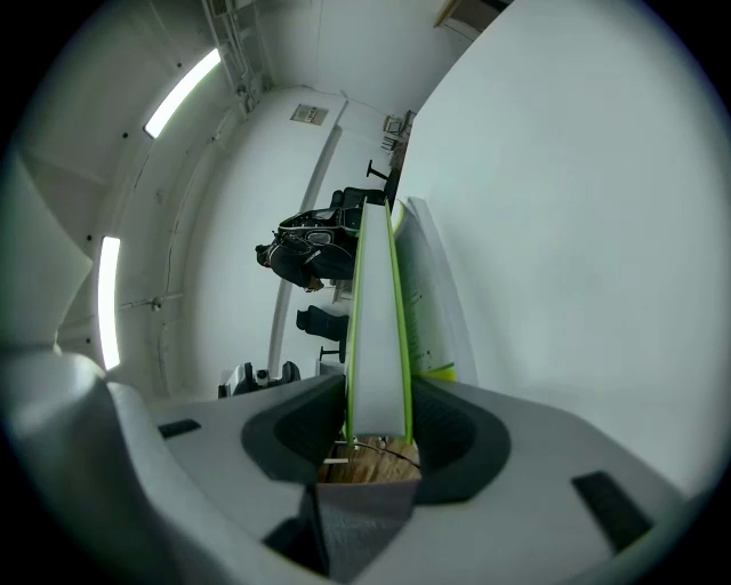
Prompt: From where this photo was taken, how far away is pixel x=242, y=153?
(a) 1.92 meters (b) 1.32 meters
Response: (a)

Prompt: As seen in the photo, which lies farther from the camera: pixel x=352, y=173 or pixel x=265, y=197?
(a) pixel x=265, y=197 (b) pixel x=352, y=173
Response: (b)

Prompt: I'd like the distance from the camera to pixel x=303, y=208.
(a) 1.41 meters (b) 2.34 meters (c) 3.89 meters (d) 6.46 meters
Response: (b)

